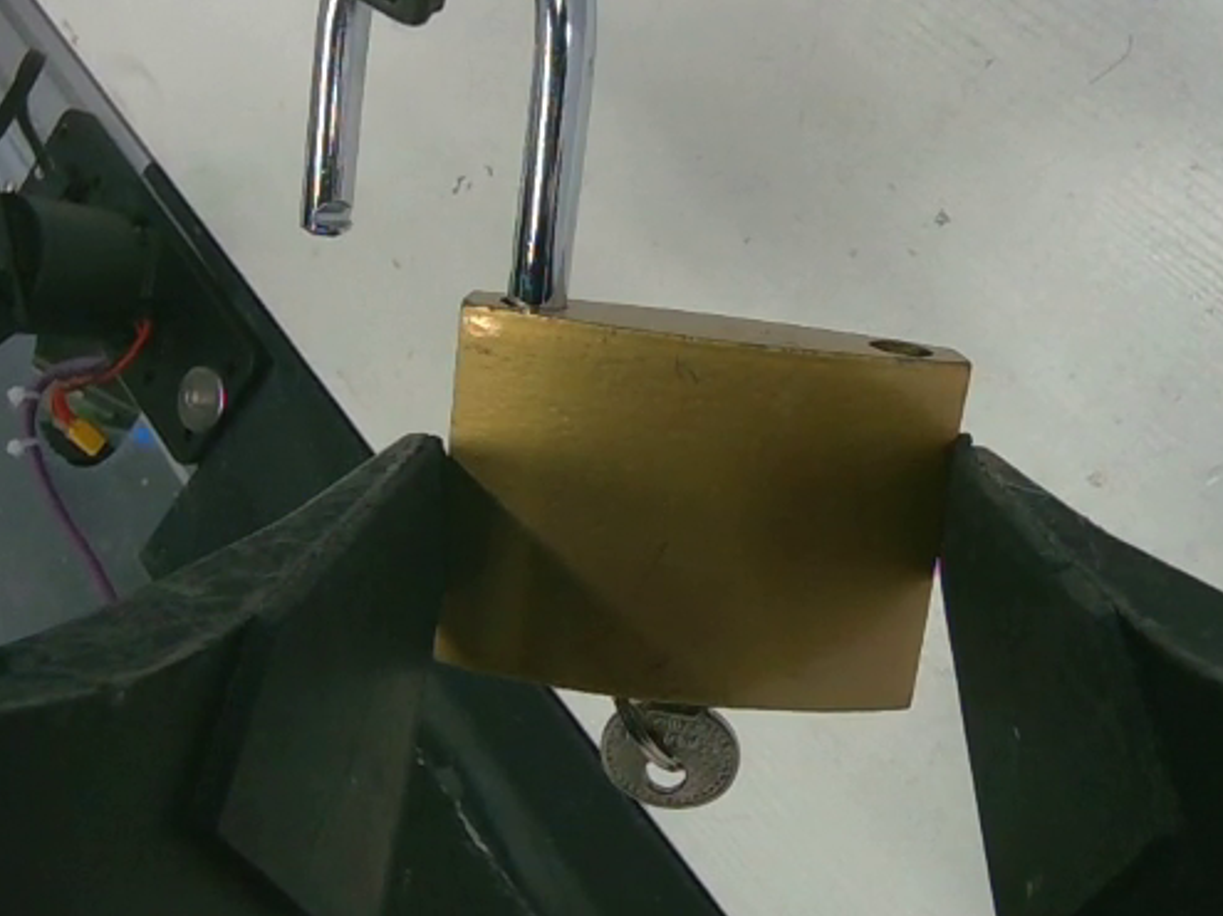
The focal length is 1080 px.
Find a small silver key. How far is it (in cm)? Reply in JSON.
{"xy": [667, 743], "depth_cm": 15.9}
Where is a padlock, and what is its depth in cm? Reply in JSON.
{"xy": [696, 456], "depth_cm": 13.5}
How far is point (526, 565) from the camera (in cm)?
13.8
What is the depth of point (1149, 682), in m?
0.076
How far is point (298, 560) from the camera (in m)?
0.097
